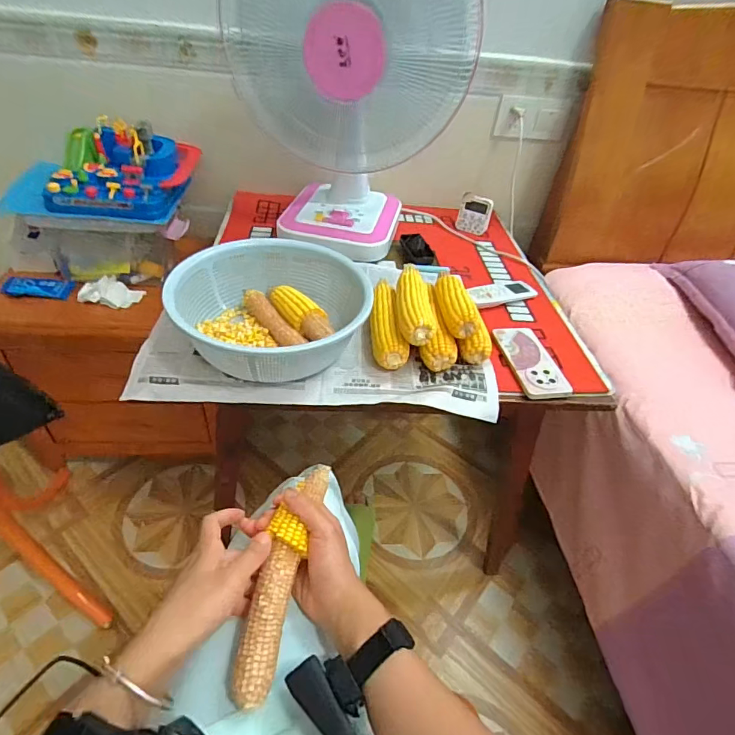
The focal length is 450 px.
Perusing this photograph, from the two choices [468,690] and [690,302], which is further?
[690,302]

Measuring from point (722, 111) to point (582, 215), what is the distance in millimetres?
349

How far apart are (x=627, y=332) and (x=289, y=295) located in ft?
2.30

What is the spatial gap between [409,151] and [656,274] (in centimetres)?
68.6

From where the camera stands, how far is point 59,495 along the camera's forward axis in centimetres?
119.5

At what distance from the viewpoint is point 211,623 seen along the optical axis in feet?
1.14

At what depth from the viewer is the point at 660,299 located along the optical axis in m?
1.04

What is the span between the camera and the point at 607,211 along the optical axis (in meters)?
1.17

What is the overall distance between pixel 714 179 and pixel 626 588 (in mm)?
987

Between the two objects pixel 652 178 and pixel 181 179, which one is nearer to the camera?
pixel 181 179

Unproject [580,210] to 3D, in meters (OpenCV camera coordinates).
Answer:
(0.564, -0.416, 1.193)

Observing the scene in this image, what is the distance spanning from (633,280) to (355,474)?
0.89m

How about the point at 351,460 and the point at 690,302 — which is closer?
the point at 690,302

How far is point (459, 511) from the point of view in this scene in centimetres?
120.6

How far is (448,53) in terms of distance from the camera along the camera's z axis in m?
0.78

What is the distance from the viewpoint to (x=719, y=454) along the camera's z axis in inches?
31.67

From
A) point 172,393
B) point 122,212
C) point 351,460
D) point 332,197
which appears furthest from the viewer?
point 351,460

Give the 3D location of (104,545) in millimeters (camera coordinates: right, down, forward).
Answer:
(-631, 428, 1080)

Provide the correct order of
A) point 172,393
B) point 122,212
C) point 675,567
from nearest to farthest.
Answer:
point 172,393, point 675,567, point 122,212

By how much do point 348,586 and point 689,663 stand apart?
0.62 meters

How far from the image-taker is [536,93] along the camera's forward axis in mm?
1056

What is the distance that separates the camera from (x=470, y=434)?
139.7 centimetres

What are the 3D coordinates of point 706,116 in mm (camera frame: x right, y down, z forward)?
(773, -573, 1026)
